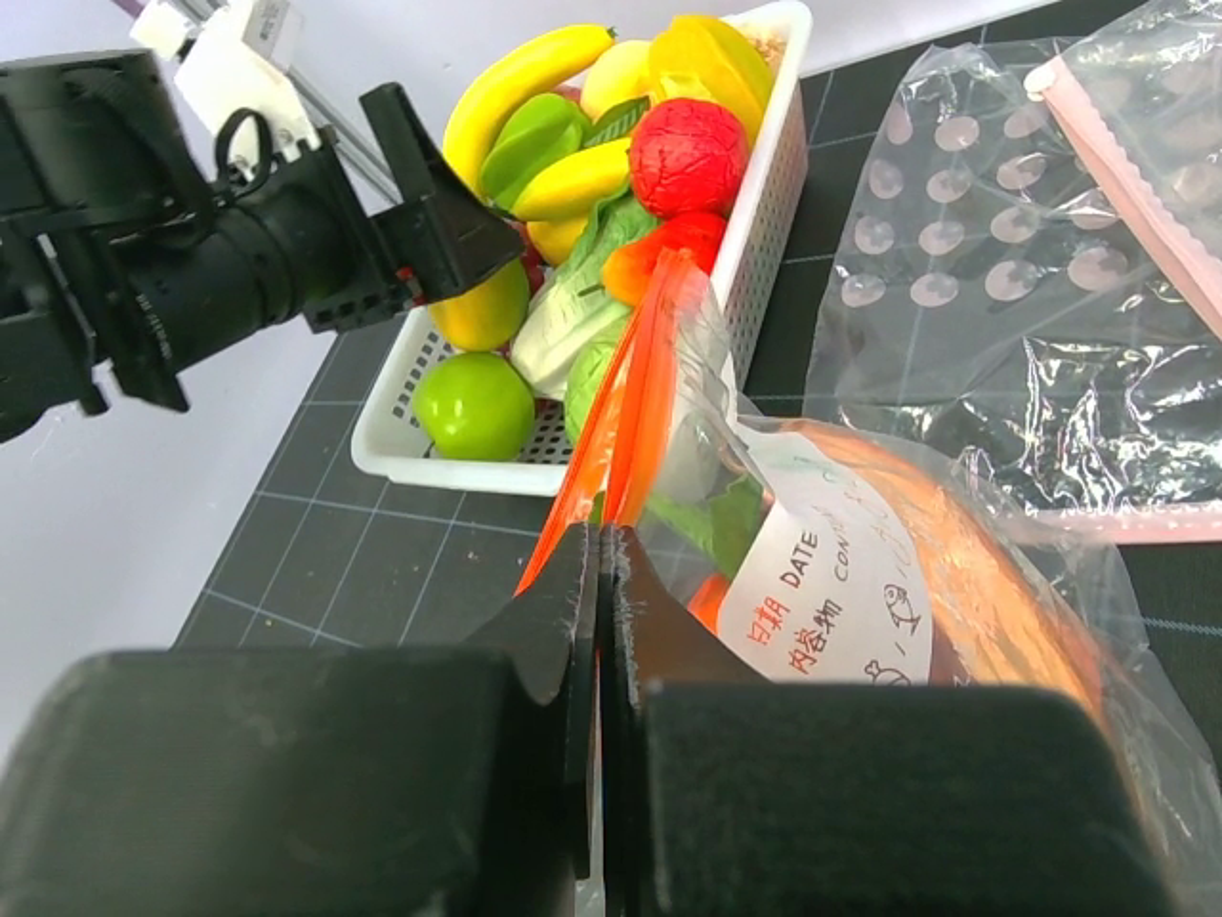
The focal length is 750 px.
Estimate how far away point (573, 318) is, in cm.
47.4
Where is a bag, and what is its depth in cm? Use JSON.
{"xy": [999, 329], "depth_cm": 39.2}
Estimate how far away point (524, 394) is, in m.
0.49
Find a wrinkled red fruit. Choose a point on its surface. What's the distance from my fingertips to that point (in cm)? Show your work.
Where the fingertips would meet: pixel (599, 548), depth ≈ 14.9 cm
Wrinkled red fruit: pixel (690, 151), depth ≈ 40.4 cm
Ahead = object depth - fingertip depth = 40.4 - 14.9 = 25.5 cm
Right of the fingertips ≈ 4.4 cm
Down from the fingertips ≈ -18.4 cm
Total distance = sqrt(ahead^2 + right^2 + down^2) = sqrt(25.5^2 + 4.4^2 + (-18.4)^2) = 31.8 cm
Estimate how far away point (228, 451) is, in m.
0.80
